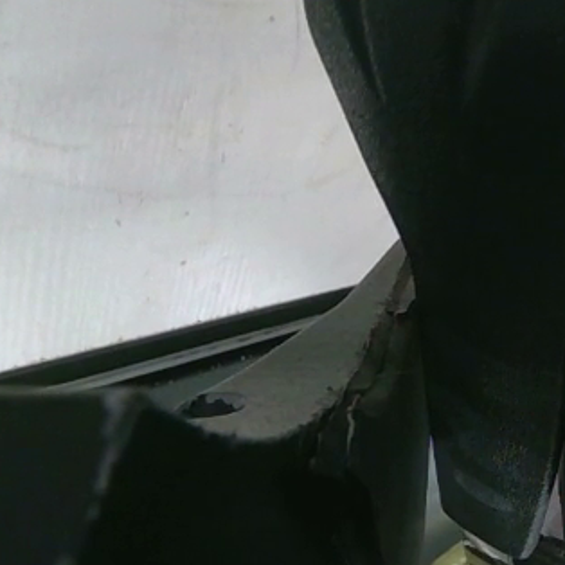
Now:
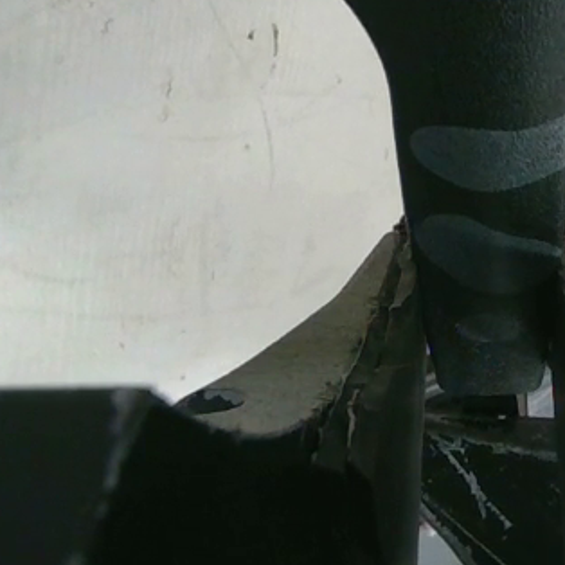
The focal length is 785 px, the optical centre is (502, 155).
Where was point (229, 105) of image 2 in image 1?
out of view
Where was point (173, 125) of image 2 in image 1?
out of view
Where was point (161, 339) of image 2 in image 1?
[161, 219]
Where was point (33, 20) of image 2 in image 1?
out of view
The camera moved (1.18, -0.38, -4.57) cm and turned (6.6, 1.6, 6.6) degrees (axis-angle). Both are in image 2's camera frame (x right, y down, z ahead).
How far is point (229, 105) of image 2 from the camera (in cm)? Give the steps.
Match in image 1: out of view, so can't triangulate
Depth by eye ≈ 40.7 cm
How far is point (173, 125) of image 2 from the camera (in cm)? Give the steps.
Match in image 1: out of view, so can't triangulate
Depth by eye ≈ 38.2 cm
